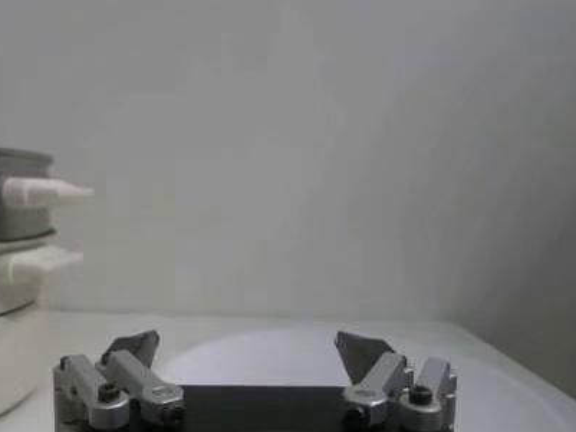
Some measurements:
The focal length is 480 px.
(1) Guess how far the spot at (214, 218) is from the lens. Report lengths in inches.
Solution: The spot at (214, 218) sits about 27.5 inches away.
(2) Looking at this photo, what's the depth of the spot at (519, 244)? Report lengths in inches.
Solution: I'd estimate 29.3 inches.
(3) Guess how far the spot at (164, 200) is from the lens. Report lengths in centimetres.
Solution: Its depth is about 68.9 centimetres.
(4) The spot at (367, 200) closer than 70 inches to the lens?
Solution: Yes.
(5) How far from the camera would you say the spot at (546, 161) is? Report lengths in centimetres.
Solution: Approximately 73.6 centimetres.
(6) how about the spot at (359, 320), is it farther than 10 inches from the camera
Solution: Yes.
